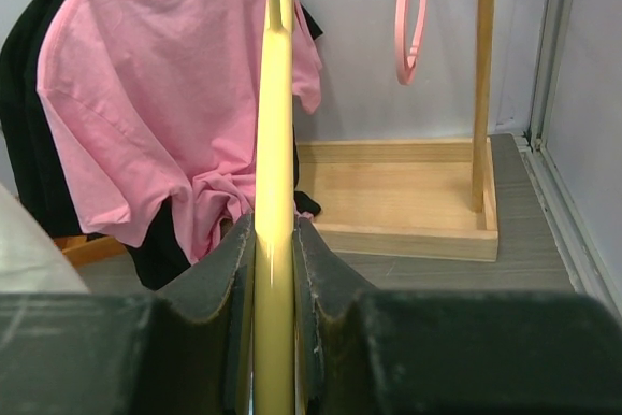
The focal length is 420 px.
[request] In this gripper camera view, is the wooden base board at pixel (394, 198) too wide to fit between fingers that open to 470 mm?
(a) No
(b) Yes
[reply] (a) No
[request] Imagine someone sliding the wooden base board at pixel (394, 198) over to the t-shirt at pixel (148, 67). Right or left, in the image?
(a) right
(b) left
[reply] (b) left
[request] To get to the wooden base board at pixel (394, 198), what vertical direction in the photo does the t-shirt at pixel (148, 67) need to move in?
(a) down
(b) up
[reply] (a) down
